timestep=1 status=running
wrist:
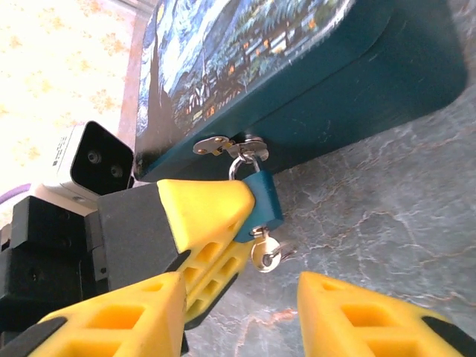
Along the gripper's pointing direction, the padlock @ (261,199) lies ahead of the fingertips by 0.041 m.
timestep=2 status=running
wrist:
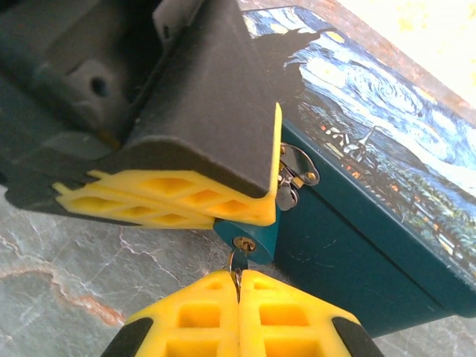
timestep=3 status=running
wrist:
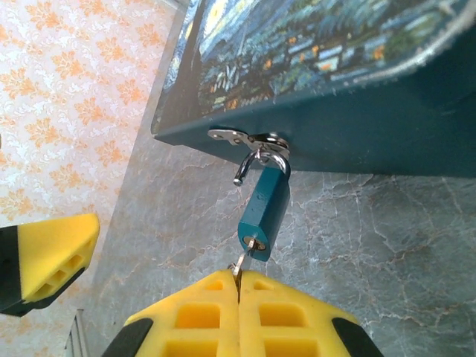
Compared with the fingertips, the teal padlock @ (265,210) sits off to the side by 0.007 m right.
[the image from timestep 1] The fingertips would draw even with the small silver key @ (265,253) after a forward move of 0.030 m.
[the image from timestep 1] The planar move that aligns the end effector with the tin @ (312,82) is 0.023 m right and 0.059 m up.
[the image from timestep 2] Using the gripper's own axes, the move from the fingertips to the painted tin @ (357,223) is 0.043 m right, 0.009 m up and 0.022 m forward.
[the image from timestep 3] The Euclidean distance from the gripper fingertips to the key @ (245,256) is 0.009 m.
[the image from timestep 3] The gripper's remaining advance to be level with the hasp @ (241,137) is 0.045 m.
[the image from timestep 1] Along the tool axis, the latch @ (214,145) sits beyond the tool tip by 0.055 m.
